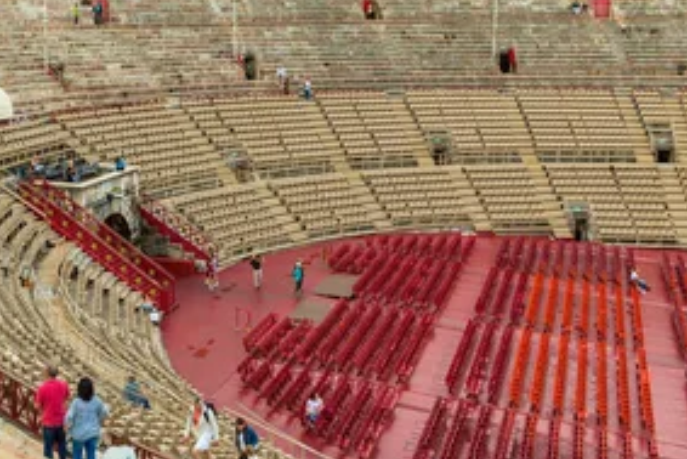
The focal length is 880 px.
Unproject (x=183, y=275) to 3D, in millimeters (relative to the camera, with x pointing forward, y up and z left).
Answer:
(25527, -1320, 4686)

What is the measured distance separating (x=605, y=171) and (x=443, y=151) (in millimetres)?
5995

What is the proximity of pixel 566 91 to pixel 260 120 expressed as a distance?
43.9 ft

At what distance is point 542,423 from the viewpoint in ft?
57.9

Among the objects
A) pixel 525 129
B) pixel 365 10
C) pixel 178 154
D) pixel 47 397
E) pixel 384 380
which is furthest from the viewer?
pixel 365 10

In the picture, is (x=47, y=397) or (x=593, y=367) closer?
(x=47, y=397)

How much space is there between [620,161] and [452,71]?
8.26 metres

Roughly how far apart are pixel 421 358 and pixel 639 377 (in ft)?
15.1

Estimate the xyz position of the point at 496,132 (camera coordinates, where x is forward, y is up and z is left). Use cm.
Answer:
(3479, 387, -596)

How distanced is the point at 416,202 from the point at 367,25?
12.8m

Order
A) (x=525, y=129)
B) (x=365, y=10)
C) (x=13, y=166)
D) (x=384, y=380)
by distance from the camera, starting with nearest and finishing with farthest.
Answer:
(x=384, y=380), (x=13, y=166), (x=525, y=129), (x=365, y=10)

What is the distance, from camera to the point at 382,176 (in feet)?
106

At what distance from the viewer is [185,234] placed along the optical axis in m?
25.8

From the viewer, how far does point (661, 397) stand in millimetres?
19239

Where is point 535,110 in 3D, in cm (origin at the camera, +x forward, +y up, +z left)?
(3596, 488, -772)

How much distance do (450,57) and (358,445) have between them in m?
26.4

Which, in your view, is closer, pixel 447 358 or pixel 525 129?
pixel 447 358

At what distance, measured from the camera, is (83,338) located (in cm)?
1609

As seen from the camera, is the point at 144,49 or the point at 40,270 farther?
the point at 144,49

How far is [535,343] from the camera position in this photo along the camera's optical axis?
2154 centimetres

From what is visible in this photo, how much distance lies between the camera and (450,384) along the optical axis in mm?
18731

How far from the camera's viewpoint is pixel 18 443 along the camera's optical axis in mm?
9871

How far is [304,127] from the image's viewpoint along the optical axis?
1306 inches
